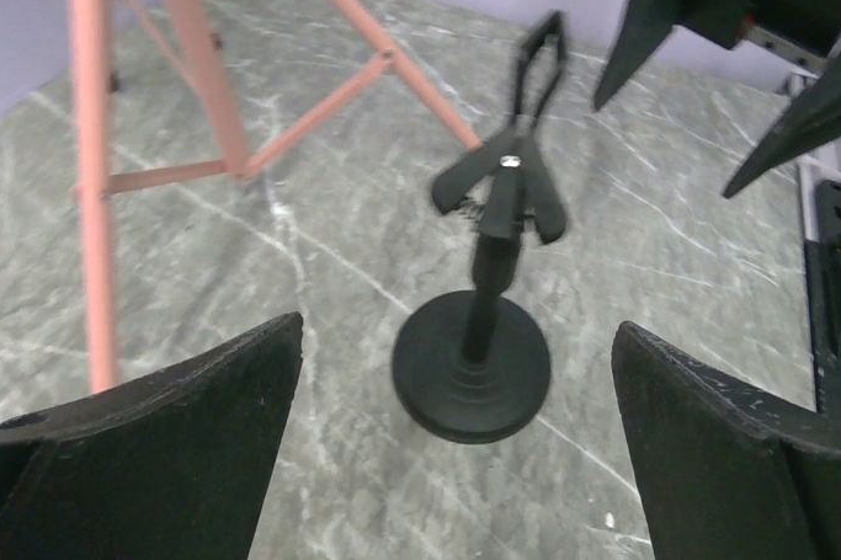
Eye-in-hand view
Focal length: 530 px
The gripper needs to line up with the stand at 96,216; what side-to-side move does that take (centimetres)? left 18.3 cm
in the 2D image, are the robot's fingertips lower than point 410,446 no
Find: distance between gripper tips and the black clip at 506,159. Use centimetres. around 6.6 cm
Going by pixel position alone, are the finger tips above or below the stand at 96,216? below
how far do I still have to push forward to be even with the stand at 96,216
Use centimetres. around 10.1 cm
